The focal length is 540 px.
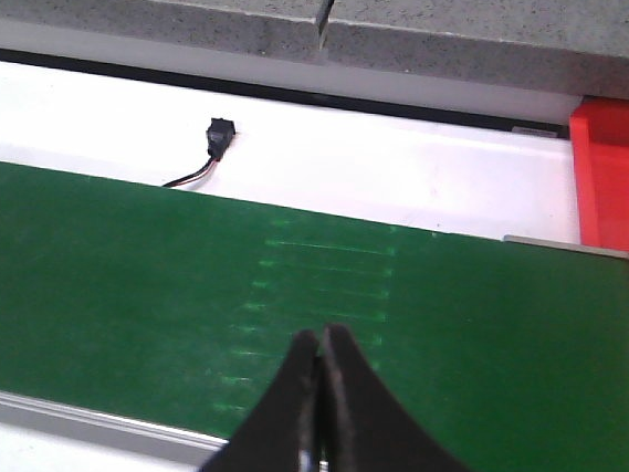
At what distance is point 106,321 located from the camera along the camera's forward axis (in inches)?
12.17

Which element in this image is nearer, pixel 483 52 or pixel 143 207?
pixel 143 207

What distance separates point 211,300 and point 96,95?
310 millimetres

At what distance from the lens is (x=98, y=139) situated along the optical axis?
490 mm

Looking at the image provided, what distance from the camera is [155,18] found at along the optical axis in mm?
467

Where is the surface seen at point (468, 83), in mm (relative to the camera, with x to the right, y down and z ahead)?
(132, -131, 465)

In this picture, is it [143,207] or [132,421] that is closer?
[132,421]

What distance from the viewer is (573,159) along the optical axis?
46.8 cm

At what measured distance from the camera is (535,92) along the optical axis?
1.497ft

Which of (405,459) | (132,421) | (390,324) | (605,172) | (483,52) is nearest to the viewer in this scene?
(405,459)

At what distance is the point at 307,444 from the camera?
0.074 m

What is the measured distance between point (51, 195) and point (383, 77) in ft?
0.937

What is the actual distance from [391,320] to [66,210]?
8.62 inches

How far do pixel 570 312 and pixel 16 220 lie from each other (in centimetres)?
34.1

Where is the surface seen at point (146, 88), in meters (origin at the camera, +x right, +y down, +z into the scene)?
(-0.164, -0.144, 0.531)

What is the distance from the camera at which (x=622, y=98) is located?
0.428m

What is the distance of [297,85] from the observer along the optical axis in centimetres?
51.2

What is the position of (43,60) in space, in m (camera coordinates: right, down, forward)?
(-0.277, -0.180, 0.558)

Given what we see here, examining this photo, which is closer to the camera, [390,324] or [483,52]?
[390,324]

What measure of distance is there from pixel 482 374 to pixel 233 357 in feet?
0.432

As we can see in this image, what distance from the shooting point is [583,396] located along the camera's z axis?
280 mm

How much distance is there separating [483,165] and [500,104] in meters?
0.059

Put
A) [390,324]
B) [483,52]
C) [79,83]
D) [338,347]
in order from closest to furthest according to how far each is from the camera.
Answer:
[338,347]
[390,324]
[483,52]
[79,83]
